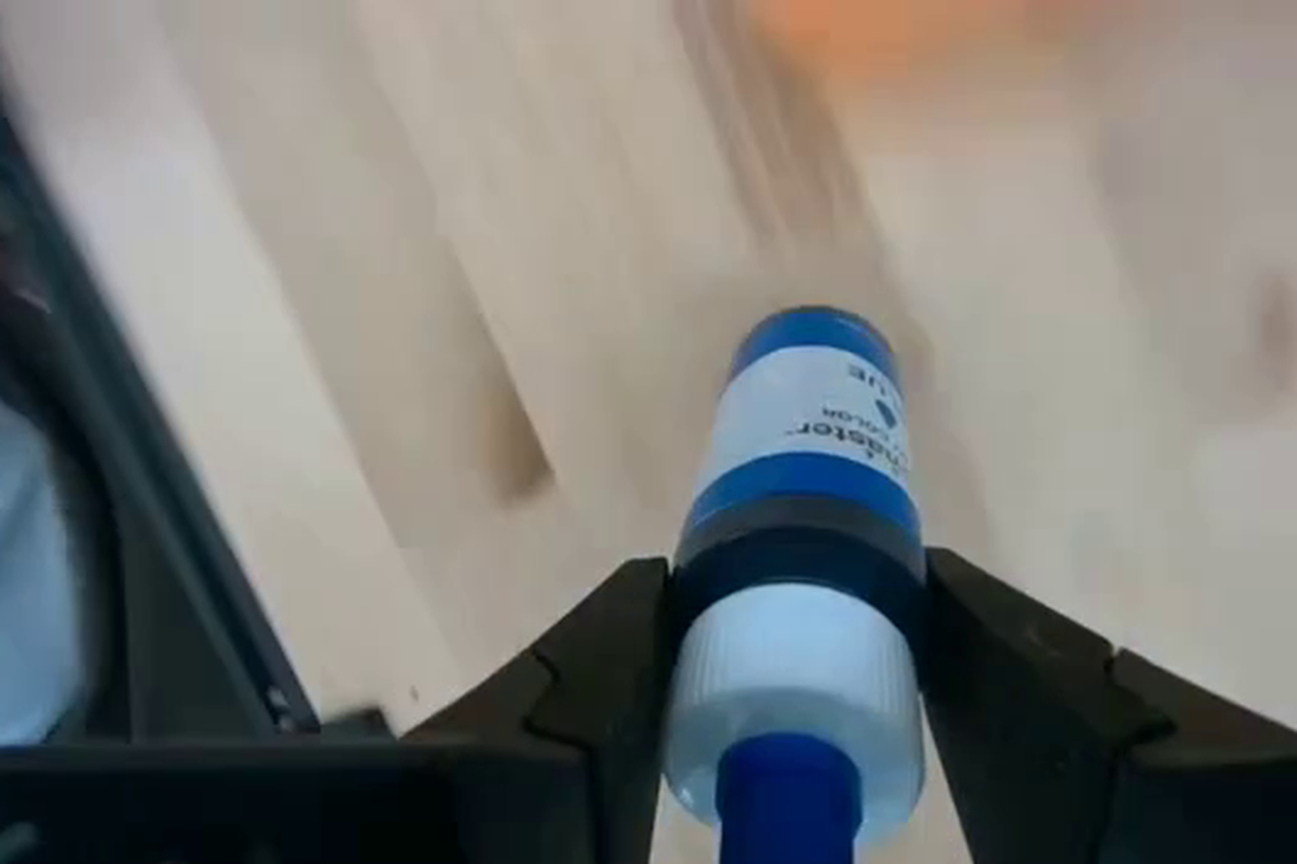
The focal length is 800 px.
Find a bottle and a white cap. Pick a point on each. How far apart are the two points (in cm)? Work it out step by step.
Bottle: at (796, 742), depth ≈ 7.3 cm
White cap: at (796, 659), depth ≈ 7.5 cm
Offset in the image plane ≈ 0.7 cm
Depth offset = 7.5 - 7.3 = 0.2 cm
Straight-line distance = sqrt(offset in the image plane^2 + depth offset^2) = sqrt(0.7^2 + 0.2^2) = 0.7 cm
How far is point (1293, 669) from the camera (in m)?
0.174
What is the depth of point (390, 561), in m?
0.202
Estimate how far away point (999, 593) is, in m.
0.089
